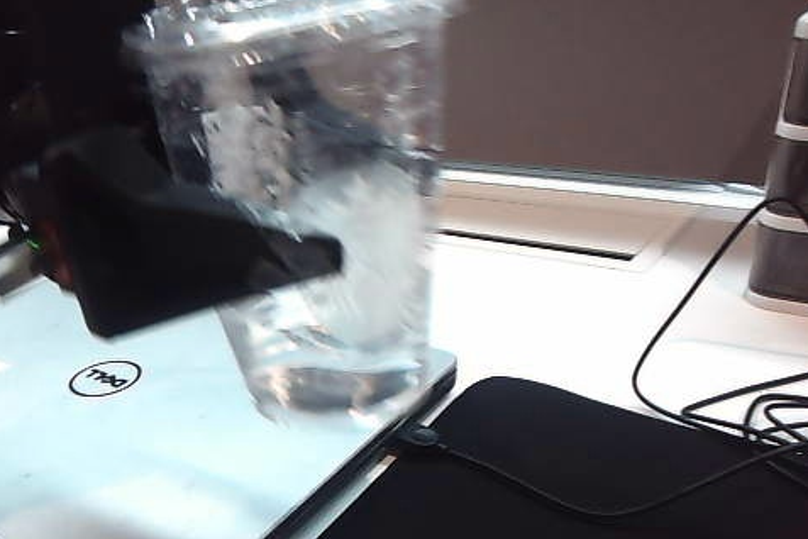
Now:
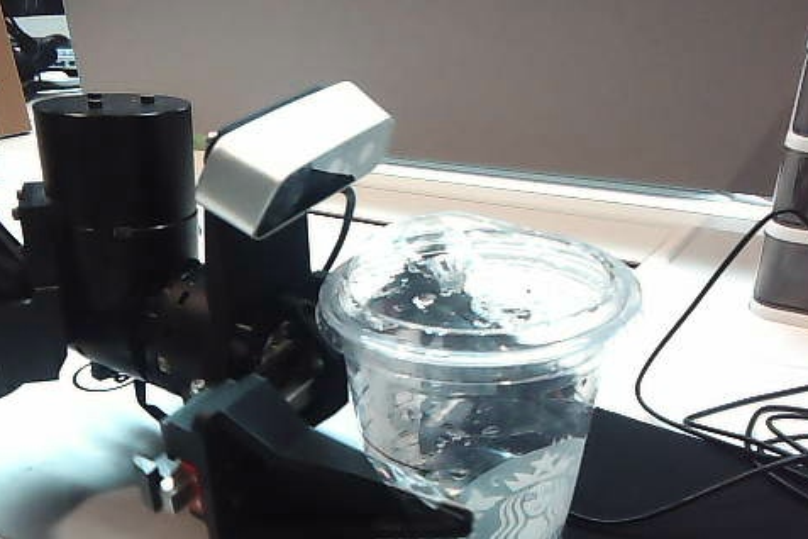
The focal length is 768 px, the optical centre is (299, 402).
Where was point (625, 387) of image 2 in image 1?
[624, 380]
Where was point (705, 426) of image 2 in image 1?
[702, 416]
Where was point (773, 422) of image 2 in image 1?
[771, 411]
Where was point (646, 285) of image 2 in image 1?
[642, 276]
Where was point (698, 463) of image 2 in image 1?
[696, 453]
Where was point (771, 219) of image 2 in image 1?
[764, 207]
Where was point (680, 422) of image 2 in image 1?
[677, 413]
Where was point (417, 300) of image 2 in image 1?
moved
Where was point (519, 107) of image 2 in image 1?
[510, 102]
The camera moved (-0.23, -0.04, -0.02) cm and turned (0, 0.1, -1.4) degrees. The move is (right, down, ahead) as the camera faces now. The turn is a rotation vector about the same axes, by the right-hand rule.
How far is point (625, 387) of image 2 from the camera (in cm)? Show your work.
Match in image 1: (624, 380)
Lens distortion: small
Without the rotation = (624, 380) rotated by (0, -0.1, 1.4) degrees = (623, 388)
Shift in x = 623 − 625 = -2 px, too small to triangulate
Depth ≈ 41.0 cm
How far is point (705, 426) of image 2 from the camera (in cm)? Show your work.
Match in image 1: (702, 416)
Lens distortion: small
Without the rotation = (702, 416) rotated by (0, -0.1, 1.4) degrees = (700, 426)
Shift in x = 700 − 705 = -5 px, too small to triangulate
Depth ≈ 36.8 cm
